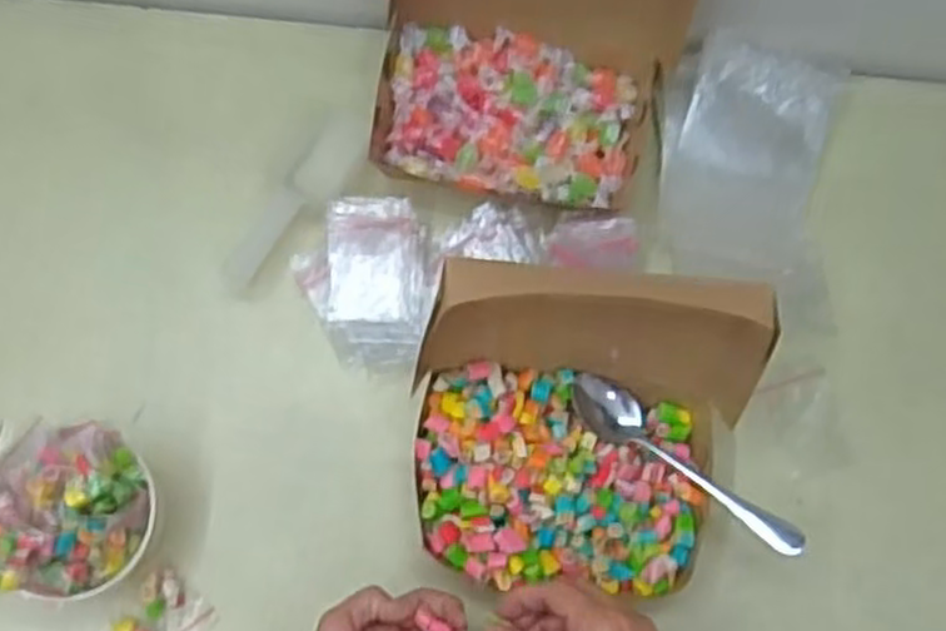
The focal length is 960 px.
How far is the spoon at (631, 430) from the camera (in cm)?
59.5
